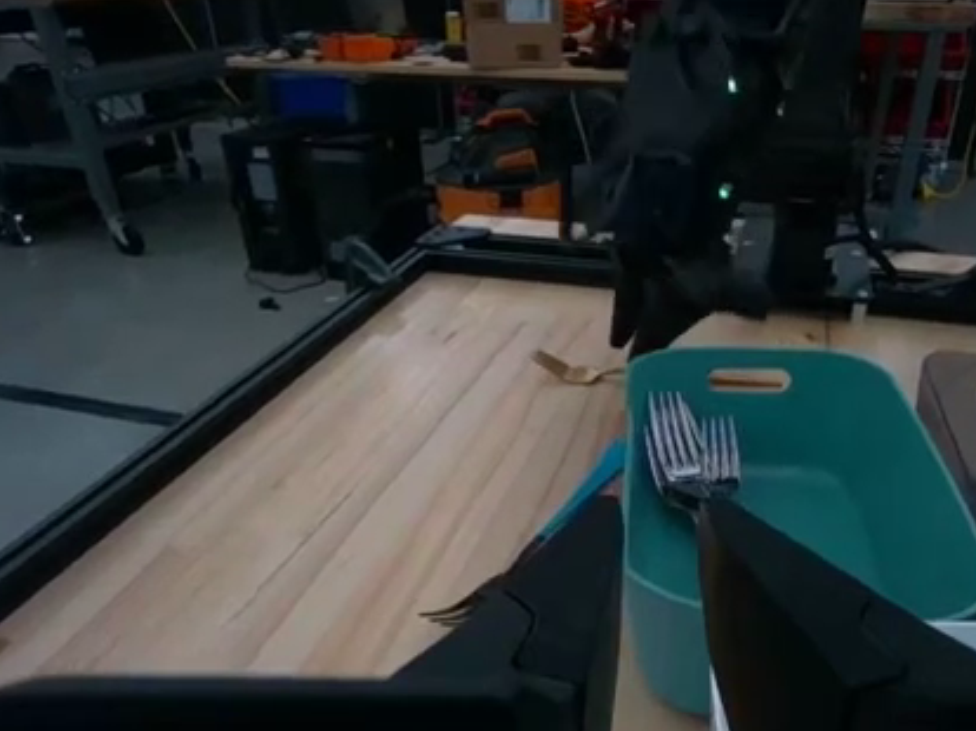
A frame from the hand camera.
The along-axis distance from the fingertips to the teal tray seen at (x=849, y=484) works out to 31.6 centimeters.
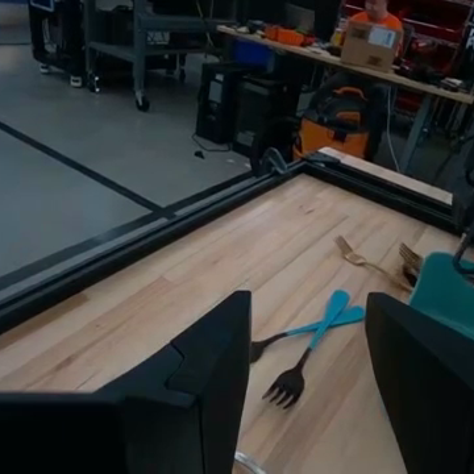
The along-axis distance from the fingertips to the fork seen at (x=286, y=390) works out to 21.4 centimeters.
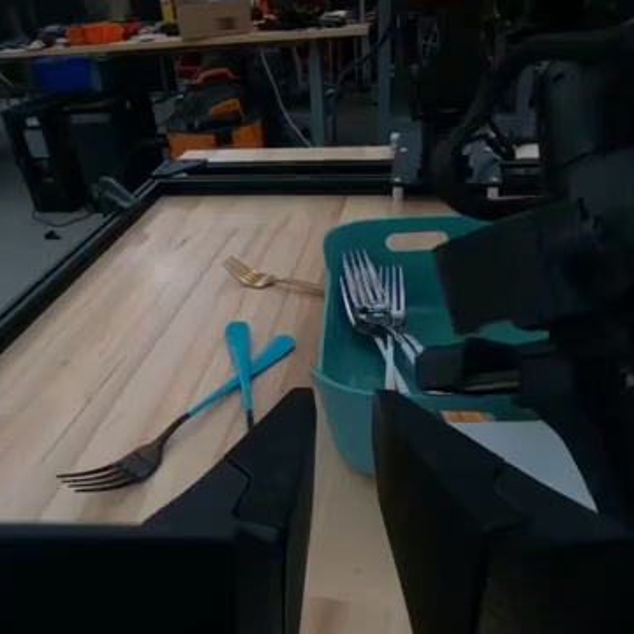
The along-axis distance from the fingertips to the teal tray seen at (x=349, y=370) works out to 28.0 centimeters.
